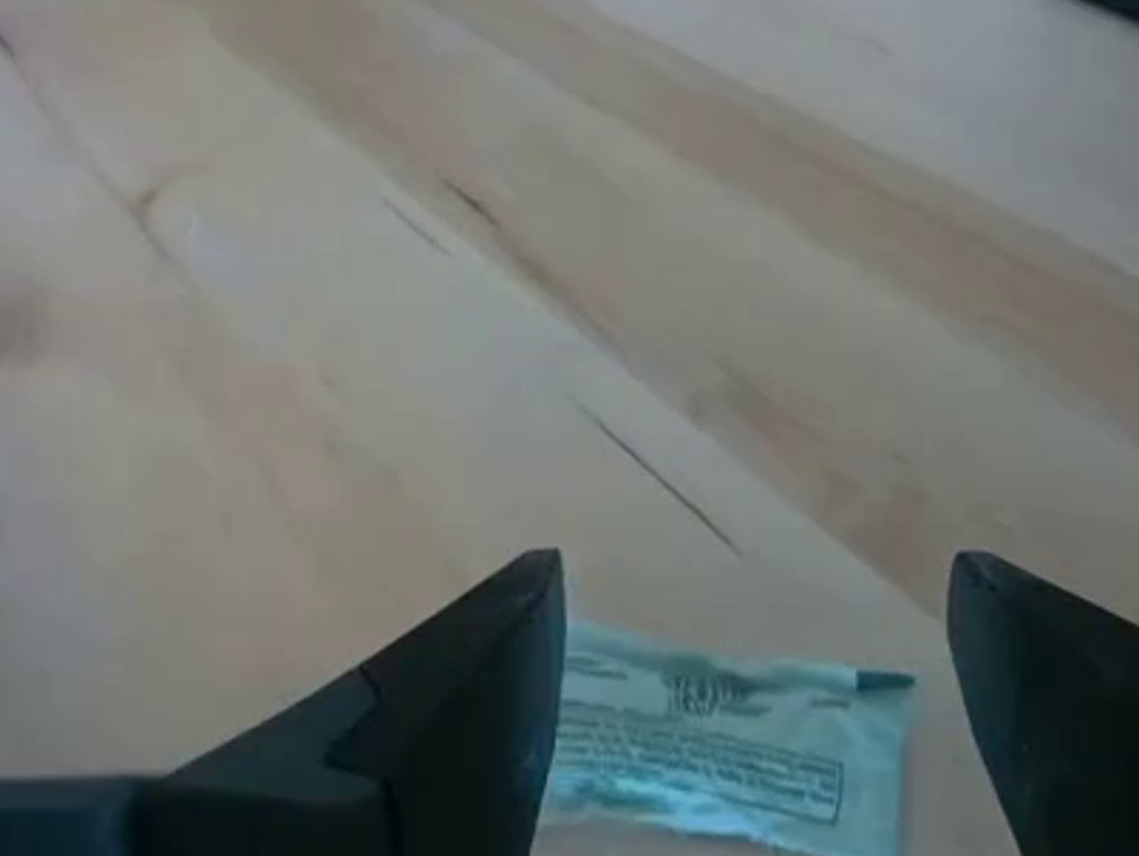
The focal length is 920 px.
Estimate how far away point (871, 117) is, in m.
0.197
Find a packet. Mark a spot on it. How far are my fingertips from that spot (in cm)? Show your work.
Where the fingertips would meet: pixel (761, 592), depth ~ 11.0 cm
Packet: pixel (715, 746), depth ~ 12.0 cm
Ahead = object depth - fingertip depth = 12.0 - 11.0 = 1.0 cm
Right of the fingertips ~ -0.5 cm
Down from the fingertips ~ 2.2 cm
Straight-line distance = sqrt(ahead**2 + right**2 + down**2) = sqrt(1.0**2 + (-0.5)**2 + 2.2**2) = 2.5 cm
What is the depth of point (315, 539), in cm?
15.2
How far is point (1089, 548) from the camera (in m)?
0.138
